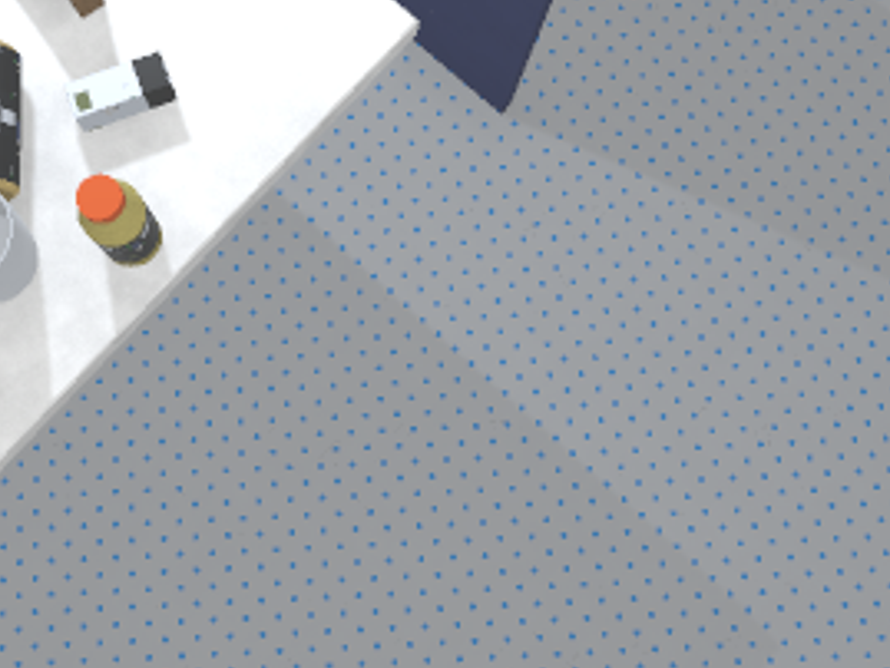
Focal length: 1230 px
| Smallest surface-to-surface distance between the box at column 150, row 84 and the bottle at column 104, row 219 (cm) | 6.8 |
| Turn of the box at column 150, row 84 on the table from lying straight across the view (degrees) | 21 |
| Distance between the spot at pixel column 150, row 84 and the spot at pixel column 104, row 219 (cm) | 15.1 |
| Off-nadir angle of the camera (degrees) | 9 |
